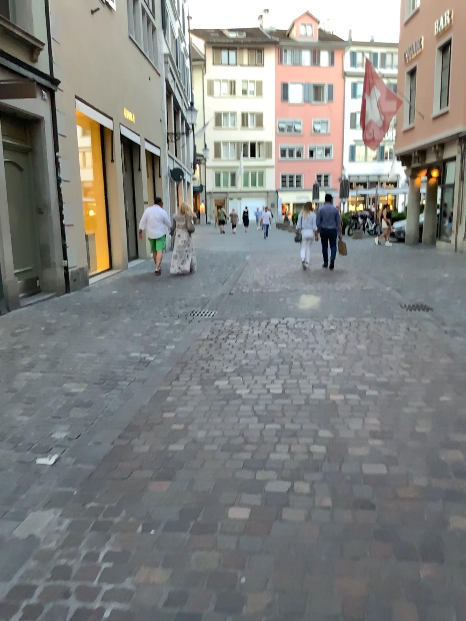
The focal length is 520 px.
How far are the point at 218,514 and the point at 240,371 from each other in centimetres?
205

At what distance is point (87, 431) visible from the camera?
323cm

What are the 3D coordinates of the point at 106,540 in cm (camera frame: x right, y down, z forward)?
(-51, 96, 210)

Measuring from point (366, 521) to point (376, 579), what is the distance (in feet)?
1.18

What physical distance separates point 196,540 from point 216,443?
92 centimetres

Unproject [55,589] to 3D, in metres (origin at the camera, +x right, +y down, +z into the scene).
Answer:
(-0.62, 1.01, 1.83)

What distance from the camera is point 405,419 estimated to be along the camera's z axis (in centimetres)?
321

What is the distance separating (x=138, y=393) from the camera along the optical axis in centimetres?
391

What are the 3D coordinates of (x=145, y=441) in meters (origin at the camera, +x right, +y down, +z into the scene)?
(-0.51, 0.82, 3.07)

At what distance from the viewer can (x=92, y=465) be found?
2.79m

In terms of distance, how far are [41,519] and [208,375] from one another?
2056 mm

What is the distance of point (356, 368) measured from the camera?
4.19 metres

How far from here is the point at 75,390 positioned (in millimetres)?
3941

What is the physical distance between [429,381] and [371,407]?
2.41 ft

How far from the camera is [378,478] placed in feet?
8.29

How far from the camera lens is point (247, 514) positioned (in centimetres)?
224

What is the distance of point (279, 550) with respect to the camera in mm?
1991

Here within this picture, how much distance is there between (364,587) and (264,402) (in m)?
1.84
